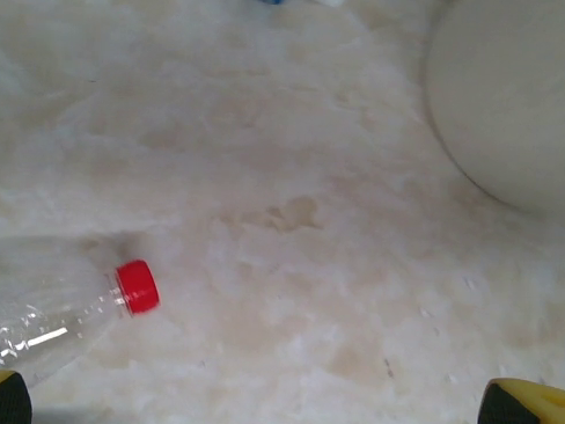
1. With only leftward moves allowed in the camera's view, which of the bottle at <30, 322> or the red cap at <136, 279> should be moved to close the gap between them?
the red cap
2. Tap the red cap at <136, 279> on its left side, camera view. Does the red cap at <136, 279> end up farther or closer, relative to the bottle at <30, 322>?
farther
